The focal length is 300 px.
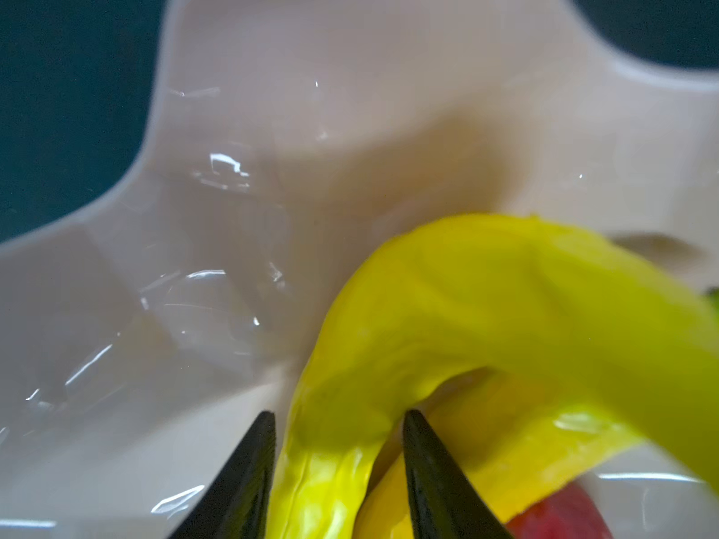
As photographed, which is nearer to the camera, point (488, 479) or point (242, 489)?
point (242, 489)

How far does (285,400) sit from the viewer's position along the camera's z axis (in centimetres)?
12.1

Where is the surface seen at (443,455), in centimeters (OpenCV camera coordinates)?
(2.1, 4.3, 7.8)

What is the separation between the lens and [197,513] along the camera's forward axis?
0.06m

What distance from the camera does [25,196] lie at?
0.10m

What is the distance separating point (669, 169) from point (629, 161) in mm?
10

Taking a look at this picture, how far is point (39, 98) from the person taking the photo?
94 mm

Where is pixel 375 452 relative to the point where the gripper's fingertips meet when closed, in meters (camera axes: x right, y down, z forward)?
(0.011, 0.006, 0.002)

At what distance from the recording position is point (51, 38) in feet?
0.29

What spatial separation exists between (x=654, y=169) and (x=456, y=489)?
0.08m

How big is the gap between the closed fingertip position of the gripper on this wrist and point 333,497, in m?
0.02

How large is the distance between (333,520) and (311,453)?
2.4 centimetres

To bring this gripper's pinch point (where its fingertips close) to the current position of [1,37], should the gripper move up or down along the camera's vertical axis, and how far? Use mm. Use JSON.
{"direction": "up", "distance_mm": 120}

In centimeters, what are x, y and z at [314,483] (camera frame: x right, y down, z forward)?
(-1.4, 6.2, 9.4)

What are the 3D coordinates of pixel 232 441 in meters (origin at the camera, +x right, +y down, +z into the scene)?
(-0.055, 0.069, 0.127)

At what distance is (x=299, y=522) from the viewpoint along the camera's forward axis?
0.09m

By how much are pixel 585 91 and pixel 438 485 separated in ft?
0.29

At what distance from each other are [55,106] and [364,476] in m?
0.15

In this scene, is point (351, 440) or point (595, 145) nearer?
point (595, 145)

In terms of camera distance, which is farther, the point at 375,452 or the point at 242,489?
the point at 375,452

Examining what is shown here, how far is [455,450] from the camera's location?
97 millimetres

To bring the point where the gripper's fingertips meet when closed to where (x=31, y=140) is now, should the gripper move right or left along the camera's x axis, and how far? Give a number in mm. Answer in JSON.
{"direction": "left", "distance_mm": 109}

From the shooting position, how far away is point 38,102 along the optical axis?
0.09 metres

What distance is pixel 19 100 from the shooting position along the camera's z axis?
0.09 metres

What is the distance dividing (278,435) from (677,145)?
0.482 feet
